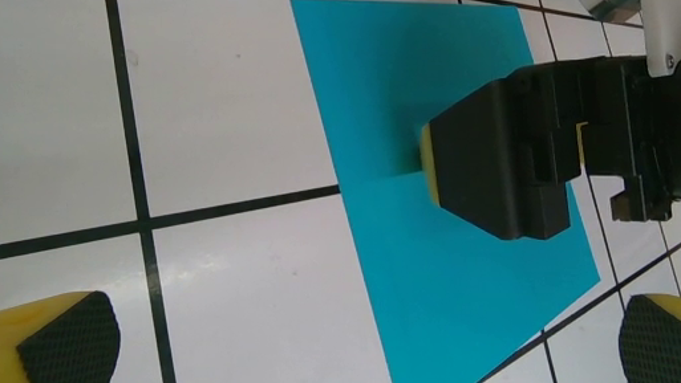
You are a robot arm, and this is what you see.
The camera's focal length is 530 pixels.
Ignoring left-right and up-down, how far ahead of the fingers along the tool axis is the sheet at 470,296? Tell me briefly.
0.124 meters from the fingertips.
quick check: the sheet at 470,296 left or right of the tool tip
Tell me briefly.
Right.
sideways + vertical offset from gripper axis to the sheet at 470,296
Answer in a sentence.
You'd move 0.051 meters right and 0.116 meters down.
